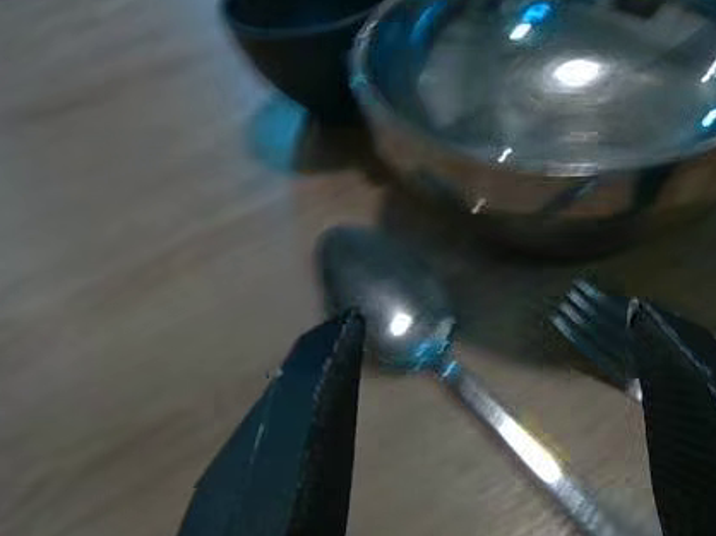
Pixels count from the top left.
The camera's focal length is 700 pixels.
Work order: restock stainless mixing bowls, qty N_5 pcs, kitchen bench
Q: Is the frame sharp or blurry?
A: It's fairly blurry and soft overall.
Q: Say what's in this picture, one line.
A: A gripper's two dark fingers are over a wooden-looking surface with a spoon, a fork, a shiny metal bowl and a dark bowl.
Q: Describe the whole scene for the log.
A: A metal spoon lies on a wood-grain surface between two dark gripper fingers, with a fork partly hidden by the right finger. Behind them are a shiny metal bowl and a dark bowl, both cut off by the top of the frame. The light is dim, with bright reflections on the metal.
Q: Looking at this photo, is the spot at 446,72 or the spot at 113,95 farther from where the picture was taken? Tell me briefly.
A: The spot at 113,95 is more distant.
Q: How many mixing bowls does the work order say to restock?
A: The work order says N_5 pcs.
